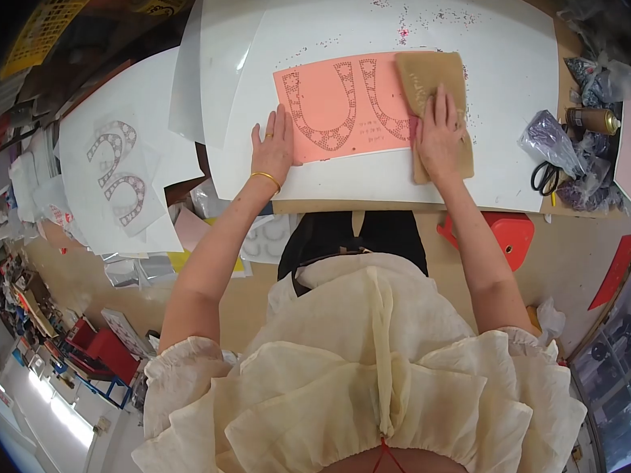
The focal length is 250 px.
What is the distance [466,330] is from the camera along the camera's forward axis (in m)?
0.196

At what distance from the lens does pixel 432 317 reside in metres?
0.211

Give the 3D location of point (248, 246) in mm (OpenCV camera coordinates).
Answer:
(-386, 56, 1379)

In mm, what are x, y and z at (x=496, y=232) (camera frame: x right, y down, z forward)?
(761, -24, 838)

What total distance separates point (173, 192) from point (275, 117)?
1.558 ft

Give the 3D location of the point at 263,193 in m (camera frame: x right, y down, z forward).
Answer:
(-0.088, -0.072, 0.405)

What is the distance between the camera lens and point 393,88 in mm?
409

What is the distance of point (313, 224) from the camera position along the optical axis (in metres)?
0.532

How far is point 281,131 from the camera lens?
0.447 meters

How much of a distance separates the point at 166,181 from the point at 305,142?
0.409 meters

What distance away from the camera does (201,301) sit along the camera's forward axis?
303 mm

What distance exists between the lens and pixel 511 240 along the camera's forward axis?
2.716 ft

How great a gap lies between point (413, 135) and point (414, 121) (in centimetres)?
2.9

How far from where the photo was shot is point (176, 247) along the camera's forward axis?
68.5 cm

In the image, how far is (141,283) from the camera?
69.88 inches

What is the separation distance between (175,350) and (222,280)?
13.9 centimetres

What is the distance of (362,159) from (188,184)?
575 mm
